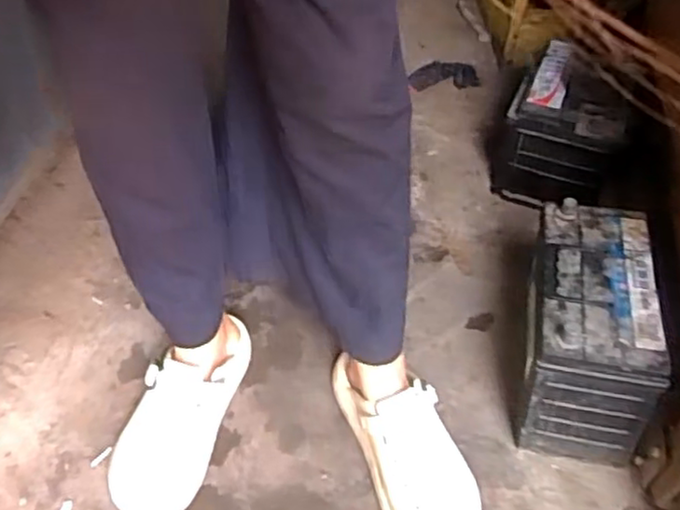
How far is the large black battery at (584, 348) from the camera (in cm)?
80.7
